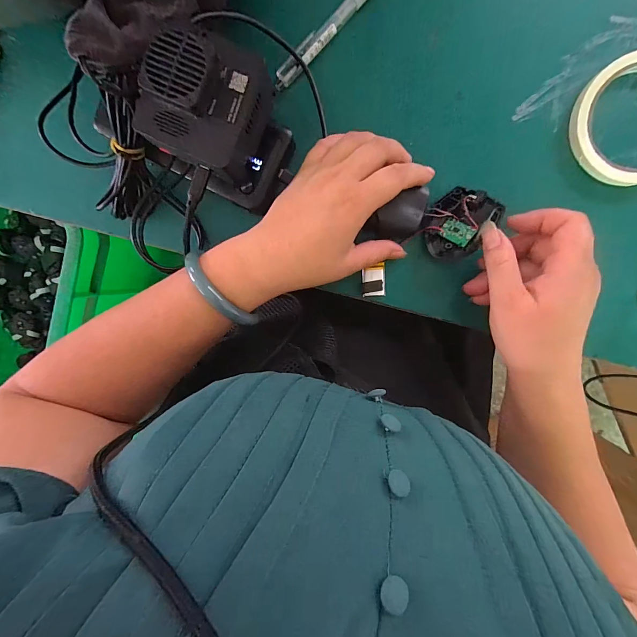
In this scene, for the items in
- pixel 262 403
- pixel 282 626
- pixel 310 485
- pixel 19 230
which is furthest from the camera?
pixel 19 230

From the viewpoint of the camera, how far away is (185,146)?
0.224m

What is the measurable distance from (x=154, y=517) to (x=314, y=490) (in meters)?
0.067

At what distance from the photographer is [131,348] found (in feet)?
0.767

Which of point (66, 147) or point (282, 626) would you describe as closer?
point (282, 626)

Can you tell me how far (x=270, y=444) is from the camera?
0.154 m

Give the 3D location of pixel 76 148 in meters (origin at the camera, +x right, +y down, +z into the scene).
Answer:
(-0.192, -0.134, 0.258)

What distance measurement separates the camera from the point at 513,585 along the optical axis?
0.466 ft

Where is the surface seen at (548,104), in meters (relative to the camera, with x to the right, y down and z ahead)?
(0.188, -0.174, 0.265)

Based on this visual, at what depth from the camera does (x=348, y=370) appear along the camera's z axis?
0.275m

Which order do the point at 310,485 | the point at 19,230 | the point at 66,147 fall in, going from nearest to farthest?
the point at 310,485, the point at 66,147, the point at 19,230

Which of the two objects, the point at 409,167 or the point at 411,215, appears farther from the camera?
the point at 411,215

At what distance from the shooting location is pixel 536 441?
0.782 feet

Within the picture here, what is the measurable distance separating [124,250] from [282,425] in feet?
1.283

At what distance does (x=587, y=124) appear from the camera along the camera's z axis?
258 millimetres

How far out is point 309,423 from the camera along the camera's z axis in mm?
169

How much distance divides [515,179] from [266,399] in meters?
0.276

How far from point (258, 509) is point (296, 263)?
0.494 feet

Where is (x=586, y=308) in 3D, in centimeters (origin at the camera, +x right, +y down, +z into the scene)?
(17.9, -0.7, 21.7)

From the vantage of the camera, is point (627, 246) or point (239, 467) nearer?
point (239, 467)

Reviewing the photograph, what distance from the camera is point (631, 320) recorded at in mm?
287

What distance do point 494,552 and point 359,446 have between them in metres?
0.075

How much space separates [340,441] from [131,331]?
16.5 centimetres
